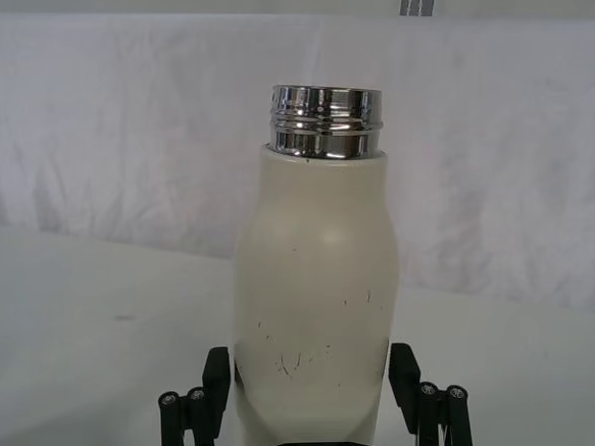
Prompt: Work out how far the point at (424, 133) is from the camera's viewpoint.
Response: 49.3 centimetres.

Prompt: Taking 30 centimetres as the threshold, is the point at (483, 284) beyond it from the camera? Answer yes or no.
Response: Yes.

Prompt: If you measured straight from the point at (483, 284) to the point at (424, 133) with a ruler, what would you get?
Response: 21.3 centimetres.

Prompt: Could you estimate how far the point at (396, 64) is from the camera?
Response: 47.9 centimetres.

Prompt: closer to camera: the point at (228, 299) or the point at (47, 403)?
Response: The point at (47, 403).

